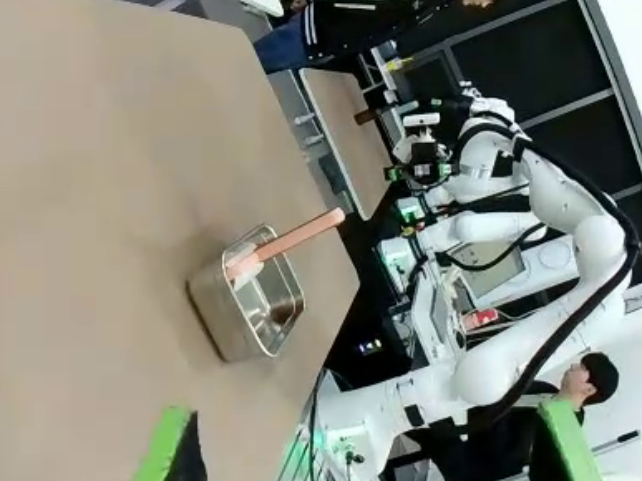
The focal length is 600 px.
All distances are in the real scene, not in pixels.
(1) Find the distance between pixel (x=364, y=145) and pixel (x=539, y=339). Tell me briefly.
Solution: 162.6 cm or so.
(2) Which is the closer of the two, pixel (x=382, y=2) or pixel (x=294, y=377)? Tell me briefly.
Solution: The nearer one is pixel (x=294, y=377).
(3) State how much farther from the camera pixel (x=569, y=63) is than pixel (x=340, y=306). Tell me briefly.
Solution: Approximately 284.9 cm.
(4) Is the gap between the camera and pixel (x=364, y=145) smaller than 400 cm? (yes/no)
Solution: yes
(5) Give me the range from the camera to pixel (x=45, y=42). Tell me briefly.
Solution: Maybe 53.7 cm.
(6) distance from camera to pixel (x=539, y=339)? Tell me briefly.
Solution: Around 100.6 cm.
